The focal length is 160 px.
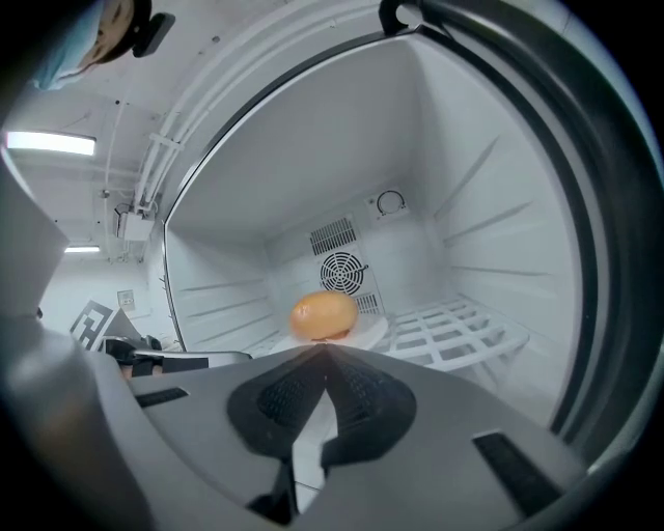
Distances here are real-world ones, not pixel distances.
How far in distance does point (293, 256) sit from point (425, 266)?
251 millimetres

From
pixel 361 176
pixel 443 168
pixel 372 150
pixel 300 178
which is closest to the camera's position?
pixel 443 168

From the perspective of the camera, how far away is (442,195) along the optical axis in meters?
0.150

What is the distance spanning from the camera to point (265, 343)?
27.6 centimetres

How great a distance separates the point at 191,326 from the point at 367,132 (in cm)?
33.8

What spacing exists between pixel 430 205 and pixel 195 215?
344mm

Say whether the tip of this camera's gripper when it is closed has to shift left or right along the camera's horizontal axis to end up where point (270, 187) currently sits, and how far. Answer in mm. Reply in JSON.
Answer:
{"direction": "left", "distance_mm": 73}

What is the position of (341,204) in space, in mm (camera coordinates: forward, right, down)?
(277, 24, -117)

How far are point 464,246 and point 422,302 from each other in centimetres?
12.3

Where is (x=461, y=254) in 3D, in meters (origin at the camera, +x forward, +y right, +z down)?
(0.155, 0.158, -0.016)

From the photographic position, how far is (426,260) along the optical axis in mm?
228

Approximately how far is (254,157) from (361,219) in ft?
0.624

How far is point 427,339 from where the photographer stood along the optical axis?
0.125m

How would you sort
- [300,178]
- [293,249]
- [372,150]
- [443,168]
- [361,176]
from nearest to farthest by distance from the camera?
[443,168] < [372,150] < [300,178] < [361,176] < [293,249]

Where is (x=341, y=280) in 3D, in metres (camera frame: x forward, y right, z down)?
(0.283, 0.024, 0.022)

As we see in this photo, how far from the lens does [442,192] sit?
0.481ft

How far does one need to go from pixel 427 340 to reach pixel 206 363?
0.198 metres

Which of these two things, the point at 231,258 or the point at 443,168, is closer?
the point at 443,168

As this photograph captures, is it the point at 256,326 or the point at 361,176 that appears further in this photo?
the point at 256,326

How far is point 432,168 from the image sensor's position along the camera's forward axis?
144 mm

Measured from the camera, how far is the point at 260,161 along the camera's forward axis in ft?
0.476

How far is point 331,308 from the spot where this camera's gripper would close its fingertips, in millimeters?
70

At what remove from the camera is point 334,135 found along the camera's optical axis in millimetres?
137

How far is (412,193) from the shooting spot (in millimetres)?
225

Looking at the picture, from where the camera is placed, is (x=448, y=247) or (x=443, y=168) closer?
(x=443, y=168)

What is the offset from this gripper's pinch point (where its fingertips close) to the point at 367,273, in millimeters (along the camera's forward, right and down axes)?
(160, 74, -44)

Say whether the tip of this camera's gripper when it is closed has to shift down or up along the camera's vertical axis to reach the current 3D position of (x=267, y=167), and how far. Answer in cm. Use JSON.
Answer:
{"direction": "up", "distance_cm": 17.0}
